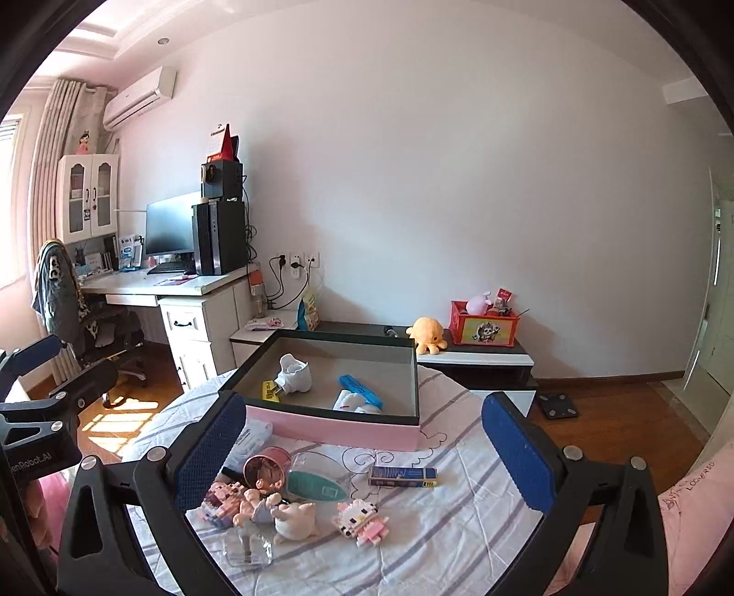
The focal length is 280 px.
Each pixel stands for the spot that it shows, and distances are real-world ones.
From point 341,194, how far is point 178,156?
1.222 meters

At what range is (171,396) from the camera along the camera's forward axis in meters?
1.414

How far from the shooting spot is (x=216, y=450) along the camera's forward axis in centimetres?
7.9

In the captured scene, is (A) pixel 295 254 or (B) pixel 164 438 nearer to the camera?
(B) pixel 164 438

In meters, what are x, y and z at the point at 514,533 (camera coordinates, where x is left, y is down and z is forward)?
(-0.159, 0.228, 0.194)

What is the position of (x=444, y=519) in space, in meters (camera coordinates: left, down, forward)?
(-0.087, 0.214, 0.229)

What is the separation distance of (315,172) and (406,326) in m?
0.967

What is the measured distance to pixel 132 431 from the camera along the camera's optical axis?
1070 mm

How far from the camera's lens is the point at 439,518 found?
0.231 m

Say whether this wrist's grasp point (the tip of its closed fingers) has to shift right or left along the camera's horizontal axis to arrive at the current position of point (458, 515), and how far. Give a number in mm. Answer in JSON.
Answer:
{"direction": "right", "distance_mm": 102}

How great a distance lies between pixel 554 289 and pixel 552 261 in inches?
6.47

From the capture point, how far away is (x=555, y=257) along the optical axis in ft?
4.307

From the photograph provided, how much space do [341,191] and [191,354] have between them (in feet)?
3.650

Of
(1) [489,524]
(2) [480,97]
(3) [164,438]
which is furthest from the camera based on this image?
(2) [480,97]

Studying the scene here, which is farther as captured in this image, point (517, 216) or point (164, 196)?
point (164, 196)

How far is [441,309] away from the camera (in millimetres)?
1497

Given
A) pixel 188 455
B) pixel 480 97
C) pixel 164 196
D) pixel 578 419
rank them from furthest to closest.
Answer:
1. pixel 164 196
2. pixel 578 419
3. pixel 480 97
4. pixel 188 455

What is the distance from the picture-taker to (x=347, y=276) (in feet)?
4.948

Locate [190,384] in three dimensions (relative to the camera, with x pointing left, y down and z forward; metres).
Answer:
(0.889, 0.365, 1.247)

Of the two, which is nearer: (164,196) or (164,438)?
(164,438)

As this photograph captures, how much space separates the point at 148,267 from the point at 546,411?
281.8 cm

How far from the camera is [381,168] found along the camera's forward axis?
51.60 inches

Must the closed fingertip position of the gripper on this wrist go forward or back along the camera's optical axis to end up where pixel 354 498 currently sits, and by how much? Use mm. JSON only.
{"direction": "forward", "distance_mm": 136}

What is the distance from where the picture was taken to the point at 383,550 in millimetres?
199

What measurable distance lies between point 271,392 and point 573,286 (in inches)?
67.29

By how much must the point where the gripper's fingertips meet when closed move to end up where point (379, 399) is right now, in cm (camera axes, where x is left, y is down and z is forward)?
(-2.6, 9.0, 27.7)

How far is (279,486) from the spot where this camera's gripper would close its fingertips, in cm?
20.6
